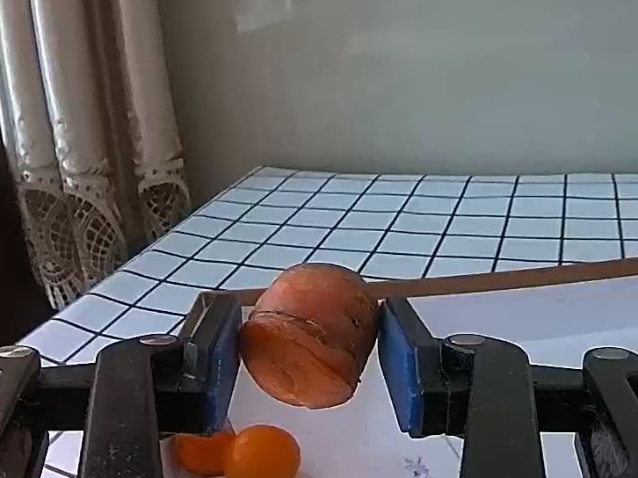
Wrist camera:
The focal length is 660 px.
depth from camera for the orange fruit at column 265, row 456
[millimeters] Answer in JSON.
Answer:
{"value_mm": 256}
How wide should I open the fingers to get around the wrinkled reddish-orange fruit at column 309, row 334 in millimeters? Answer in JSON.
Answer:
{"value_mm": 28}
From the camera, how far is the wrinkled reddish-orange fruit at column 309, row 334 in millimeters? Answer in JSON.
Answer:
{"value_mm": 137}
